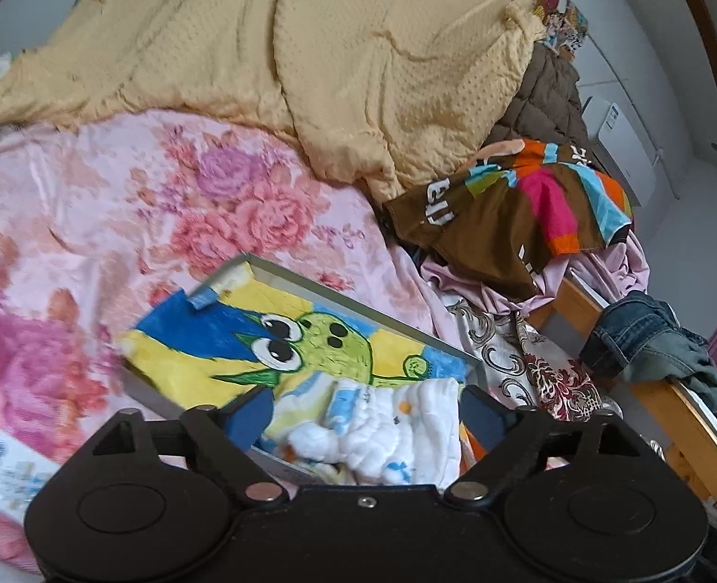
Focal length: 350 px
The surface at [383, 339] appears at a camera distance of 43.5 cm.
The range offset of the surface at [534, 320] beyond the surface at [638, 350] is 21.4 cm.
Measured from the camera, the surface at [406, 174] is 66.8 cm away.
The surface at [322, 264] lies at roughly 52.5 cm from the camera.
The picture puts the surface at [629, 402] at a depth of 38.1 cm.
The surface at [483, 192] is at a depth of 60.2 cm.
